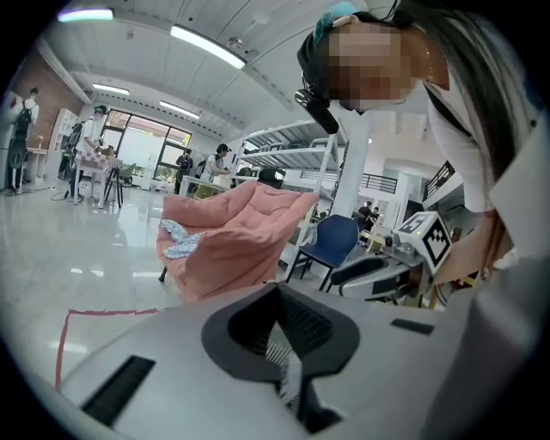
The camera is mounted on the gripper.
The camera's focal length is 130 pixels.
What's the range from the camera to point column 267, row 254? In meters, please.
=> The depth of point column 267, row 254 is 0.5 m.
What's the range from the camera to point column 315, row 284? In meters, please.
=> The depth of point column 315, row 284 is 1.4 m.
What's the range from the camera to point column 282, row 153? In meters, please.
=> The depth of point column 282, row 153 is 1.6 m.
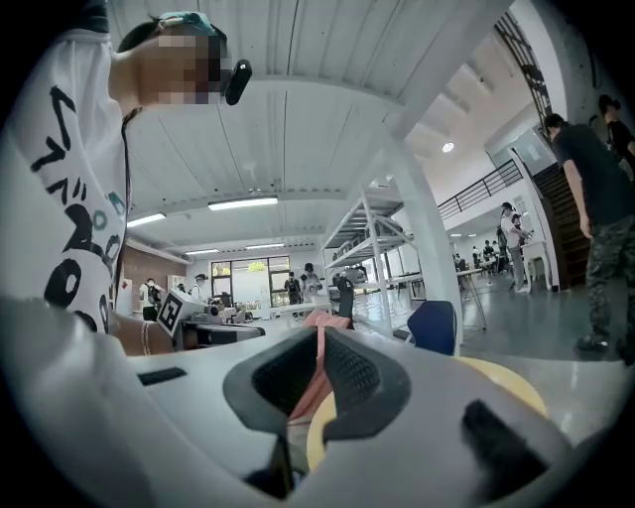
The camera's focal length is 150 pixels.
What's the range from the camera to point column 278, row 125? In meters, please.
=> The depth of point column 278, row 125 is 1.4 m.
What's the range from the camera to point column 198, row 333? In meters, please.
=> The depth of point column 198, row 333 is 0.2 m.
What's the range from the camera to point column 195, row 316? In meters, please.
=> The depth of point column 195, row 316 is 0.2 m.
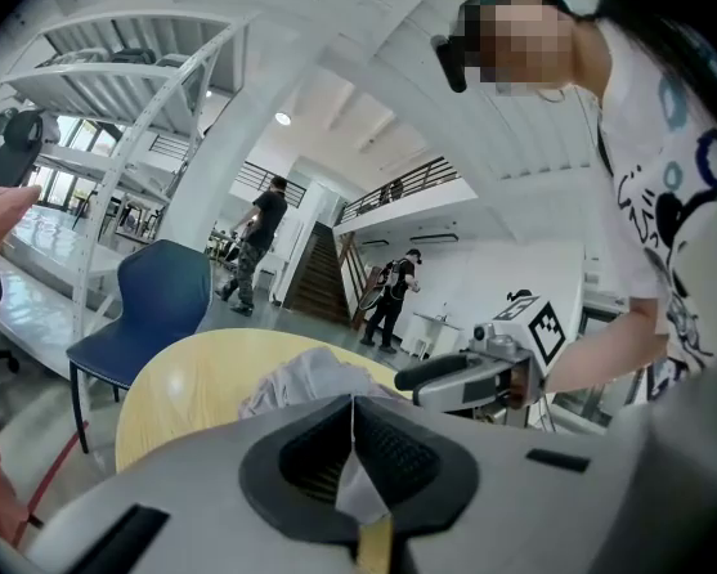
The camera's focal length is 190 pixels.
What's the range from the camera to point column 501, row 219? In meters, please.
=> The depth of point column 501, row 219 is 2.5 m.
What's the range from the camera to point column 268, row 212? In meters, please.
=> The depth of point column 268, row 212 is 1.8 m.
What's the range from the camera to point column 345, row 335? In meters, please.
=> The depth of point column 345, row 335 is 2.9 m.
